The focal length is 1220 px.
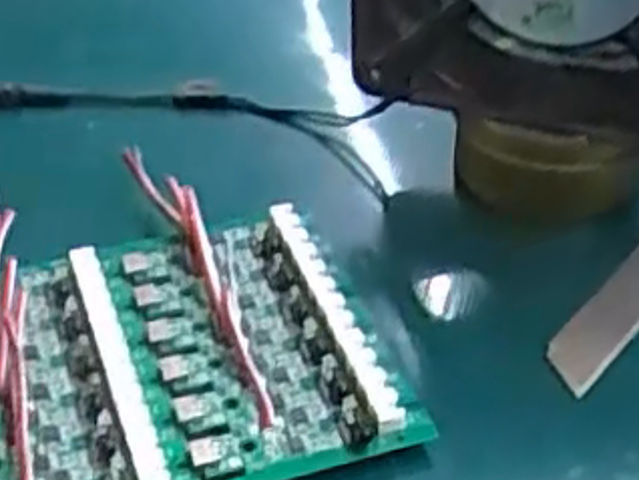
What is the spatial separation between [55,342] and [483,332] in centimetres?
13.1

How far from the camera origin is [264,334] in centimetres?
34.3

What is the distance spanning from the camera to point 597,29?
1.155 feet

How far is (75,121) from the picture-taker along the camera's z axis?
0.445 meters

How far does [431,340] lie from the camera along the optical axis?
0.389 m

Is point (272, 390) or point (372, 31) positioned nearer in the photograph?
point (272, 390)

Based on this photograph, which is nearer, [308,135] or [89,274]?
[89,274]

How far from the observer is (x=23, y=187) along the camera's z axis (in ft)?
1.534

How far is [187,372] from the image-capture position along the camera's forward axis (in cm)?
33.4

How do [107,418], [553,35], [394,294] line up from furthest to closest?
[394,294], [553,35], [107,418]

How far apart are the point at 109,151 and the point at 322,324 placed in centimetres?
15.0

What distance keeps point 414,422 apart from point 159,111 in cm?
18.3

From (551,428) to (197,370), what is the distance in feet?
0.317

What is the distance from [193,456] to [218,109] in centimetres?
17.3

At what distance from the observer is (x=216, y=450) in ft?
1.021

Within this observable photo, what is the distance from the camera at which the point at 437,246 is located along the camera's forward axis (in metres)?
0.420

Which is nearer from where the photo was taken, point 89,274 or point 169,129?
point 89,274

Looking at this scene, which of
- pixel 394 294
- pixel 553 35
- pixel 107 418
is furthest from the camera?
pixel 394 294

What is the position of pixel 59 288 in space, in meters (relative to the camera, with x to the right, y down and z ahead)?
(-0.077, 0.014, 0.359)

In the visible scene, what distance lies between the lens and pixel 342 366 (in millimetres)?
328

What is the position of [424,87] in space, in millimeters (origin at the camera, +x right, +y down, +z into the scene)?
(33, -48, 384)

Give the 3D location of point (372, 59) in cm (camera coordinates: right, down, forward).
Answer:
(1.7, -5.6, 38.3)

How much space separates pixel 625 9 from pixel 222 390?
153mm
